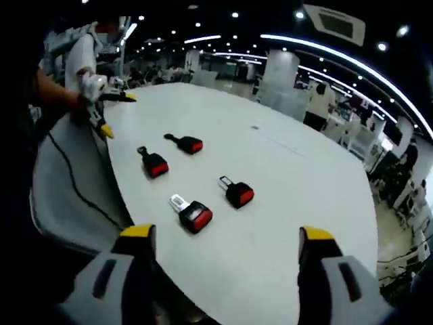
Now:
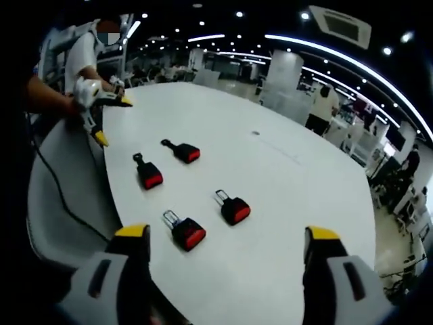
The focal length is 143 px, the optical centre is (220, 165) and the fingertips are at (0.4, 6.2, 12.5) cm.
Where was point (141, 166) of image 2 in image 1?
[146, 158]
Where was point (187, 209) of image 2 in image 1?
[193, 194]
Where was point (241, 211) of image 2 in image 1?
[245, 194]
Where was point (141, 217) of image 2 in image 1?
[147, 205]
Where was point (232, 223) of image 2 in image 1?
[237, 206]
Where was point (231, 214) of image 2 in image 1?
[236, 198]
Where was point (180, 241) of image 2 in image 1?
[187, 224]
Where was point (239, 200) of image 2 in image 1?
[243, 184]
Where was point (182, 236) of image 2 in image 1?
[189, 218]
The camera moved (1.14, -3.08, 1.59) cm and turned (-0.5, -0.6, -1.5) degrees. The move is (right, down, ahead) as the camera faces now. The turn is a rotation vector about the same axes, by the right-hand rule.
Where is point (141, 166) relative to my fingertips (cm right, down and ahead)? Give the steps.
Match in image 1: (146, 158)
Lens distortion: too large to triangulate
Depth ≈ 30.2 cm
Right of the camera ≈ -18.7 cm
Down from the camera ≈ 0.3 cm
Offset = (right, down, depth) - fingertips = (-18.7, 0.3, 30.2) - (0.4, 6.2, 12.5) = (-19.1, -5.9, 17.7) cm
Between the fingers? no
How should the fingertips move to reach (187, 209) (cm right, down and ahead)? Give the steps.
Match in image 1: (193, 194)
Lens distortion: too large to triangulate
Depth ≈ 27.3 cm
Right of the camera ≈ -6.7 cm
Down from the camera ≈ 8.8 cm
Offset = (right, down, depth) - fingertips = (-6.7, 8.8, 27.3) - (0.4, 6.2, 12.5) = (-7.1, 2.6, 14.8) cm
Between the fingers? no
